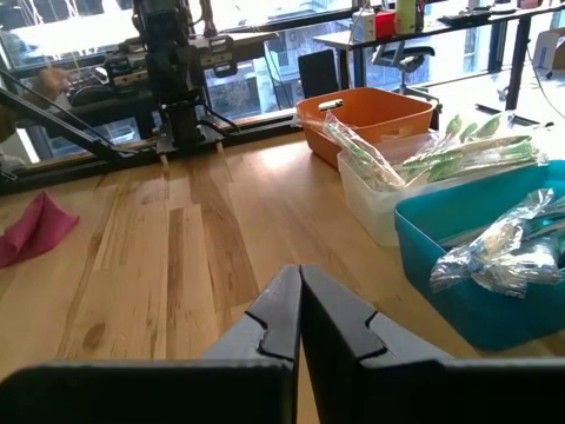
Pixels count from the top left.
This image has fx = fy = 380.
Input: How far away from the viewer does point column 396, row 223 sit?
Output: Approx. 331 millimetres
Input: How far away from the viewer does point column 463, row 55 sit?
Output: Approx. 3737 millimetres
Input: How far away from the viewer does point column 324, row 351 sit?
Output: Approx. 77 millimetres
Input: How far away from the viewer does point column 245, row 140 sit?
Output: Approx. 755 millimetres
